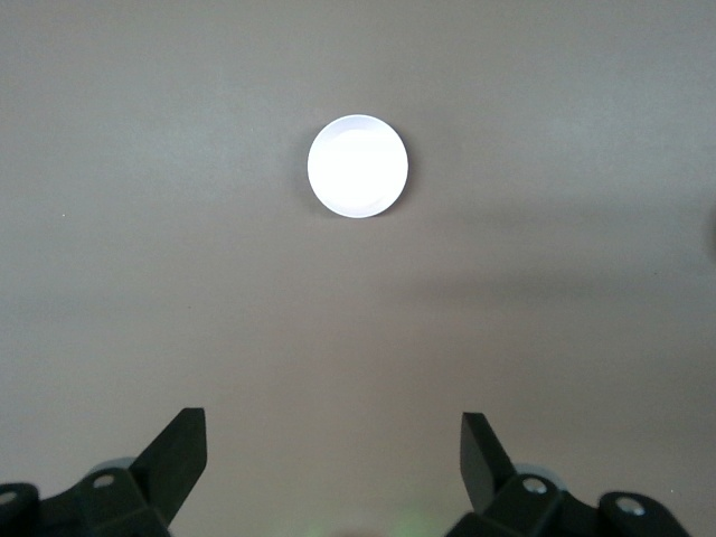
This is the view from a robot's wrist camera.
* **the point at (455,280) depth (from camera) (metres):** 0.578
* **the point at (592,215) z distance from camera (metres):** 0.555
* **the point at (328,109) camera range (metres):** 0.540
* **measured depth of the point at (319,404) (metres):** 0.623
* **the point at (616,181) distance from viewpoint (metres):** 0.545
* **viewer distance to the point at (291,421) (metres):** 0.630
* **depth to the point at (693,352) (metres):** 0.587
